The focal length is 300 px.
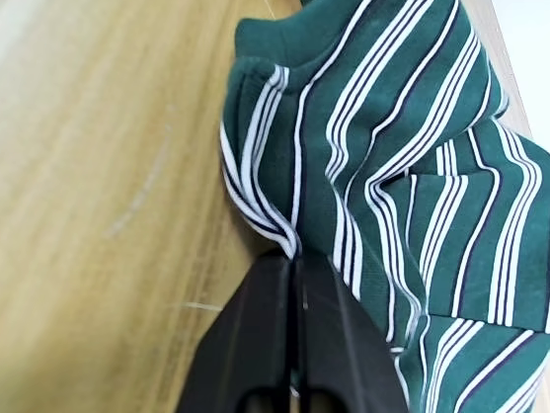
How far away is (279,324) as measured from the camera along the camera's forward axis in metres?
0.061

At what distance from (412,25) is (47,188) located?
0.148m

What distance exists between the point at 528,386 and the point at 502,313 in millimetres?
38

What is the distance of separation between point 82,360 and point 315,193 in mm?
77

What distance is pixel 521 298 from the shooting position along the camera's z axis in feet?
0.481

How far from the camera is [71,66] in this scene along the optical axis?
77 mm

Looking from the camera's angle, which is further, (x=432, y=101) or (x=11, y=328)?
(x=432, y=101)

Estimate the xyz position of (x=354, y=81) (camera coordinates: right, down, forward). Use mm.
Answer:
(32, -49, 126)

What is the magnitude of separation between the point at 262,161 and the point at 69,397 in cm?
7.8

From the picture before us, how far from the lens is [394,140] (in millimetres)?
137

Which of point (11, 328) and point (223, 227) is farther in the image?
point (223, 227)

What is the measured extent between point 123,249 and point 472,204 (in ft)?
0.530

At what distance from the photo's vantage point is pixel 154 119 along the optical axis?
0.087 m

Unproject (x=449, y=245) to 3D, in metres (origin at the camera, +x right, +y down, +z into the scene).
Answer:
(0.086, 0.020, 0.151)

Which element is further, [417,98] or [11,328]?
[417,98]

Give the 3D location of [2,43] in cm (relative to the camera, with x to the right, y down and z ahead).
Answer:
(-6.2, -3.7, 6.8)

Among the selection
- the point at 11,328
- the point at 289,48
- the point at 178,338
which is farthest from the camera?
the point at 289,48

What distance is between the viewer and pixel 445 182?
15.5cm

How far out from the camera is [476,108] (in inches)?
6.35

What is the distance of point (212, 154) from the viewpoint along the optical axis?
9.9 cm

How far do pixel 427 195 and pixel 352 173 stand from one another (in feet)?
0.169

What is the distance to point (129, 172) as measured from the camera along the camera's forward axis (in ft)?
0.263

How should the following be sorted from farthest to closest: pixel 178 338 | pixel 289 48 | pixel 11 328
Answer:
pixel 289 48 > pixel 178 338 > pixel 11 328
